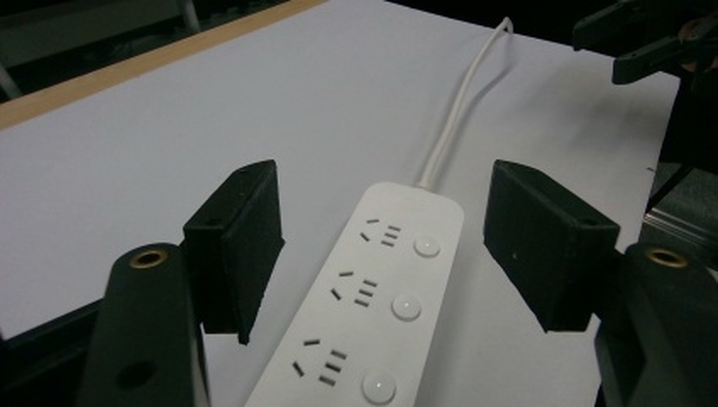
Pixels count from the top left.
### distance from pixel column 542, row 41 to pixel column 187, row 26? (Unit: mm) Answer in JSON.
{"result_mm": 1731}

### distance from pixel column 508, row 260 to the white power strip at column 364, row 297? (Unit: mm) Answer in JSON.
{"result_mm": 111}

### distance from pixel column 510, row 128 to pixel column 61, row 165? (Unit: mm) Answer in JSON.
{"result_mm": 413}

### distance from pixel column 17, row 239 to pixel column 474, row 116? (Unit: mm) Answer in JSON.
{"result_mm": 397}

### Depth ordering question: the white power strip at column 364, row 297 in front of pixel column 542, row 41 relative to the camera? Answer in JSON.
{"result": true}

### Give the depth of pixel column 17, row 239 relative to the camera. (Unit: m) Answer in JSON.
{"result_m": 0.260}

